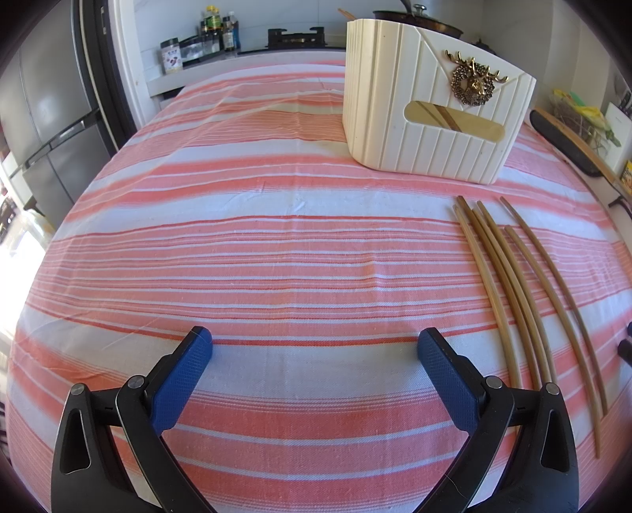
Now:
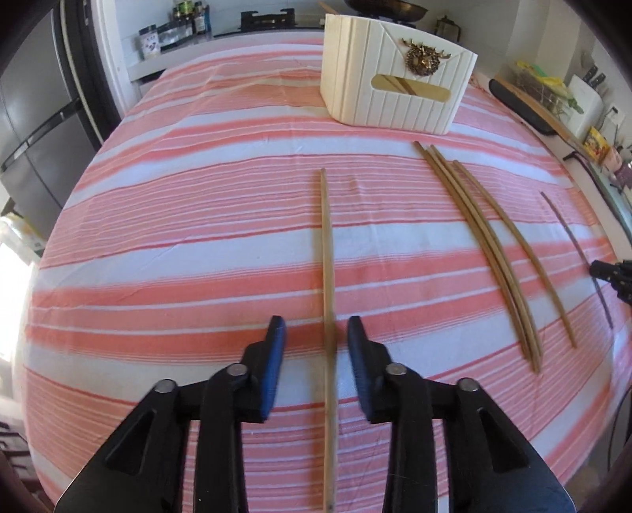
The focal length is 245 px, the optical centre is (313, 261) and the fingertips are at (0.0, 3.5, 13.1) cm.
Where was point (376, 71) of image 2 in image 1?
[411, 96]
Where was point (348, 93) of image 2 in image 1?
[374, 125]
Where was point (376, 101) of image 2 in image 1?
[411, 137]
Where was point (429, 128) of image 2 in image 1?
[475, 175]
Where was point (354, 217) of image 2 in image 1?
[360, 329]
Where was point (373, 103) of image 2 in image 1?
[406, 141]
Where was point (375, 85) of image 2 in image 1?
[410, 115]
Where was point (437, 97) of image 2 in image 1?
[488, 135]
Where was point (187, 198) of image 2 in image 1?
[151, 267]
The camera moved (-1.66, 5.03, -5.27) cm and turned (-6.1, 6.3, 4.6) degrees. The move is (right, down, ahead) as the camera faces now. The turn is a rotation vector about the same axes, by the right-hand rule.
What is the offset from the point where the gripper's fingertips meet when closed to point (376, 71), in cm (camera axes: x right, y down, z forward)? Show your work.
In image 1: (411, 96)
Lens distortion: too large to triangulate
Estimated depth ≈ 17.9 cm
Right of the camera ≈ 6.1 cm
Down from the camera ≈ -18.5 cm
From the fingertips = (right, down, depth) − fingertips = (6.1, -18.5, 17.9) − (0.0, 3.5, 13.1) = (6.1, -22.0, 4.8) cm
Between the fingers? no
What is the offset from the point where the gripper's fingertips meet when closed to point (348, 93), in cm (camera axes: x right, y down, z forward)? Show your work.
In image 1: (374, 125)
Lens distortion: too large to triangulate
Estimated depth ≈ 20.4 cm
Right of the camera ≈ 3.6 cm
Down from the camera ≈ -17.1 cm
From the fingertips = (right, down, depth) − fingertips = (3.6, -17.1, 20.4) − (0.0, 3.5, 13.1) = (3.6, -20.6, 7.3) cm
Between the fingers? no
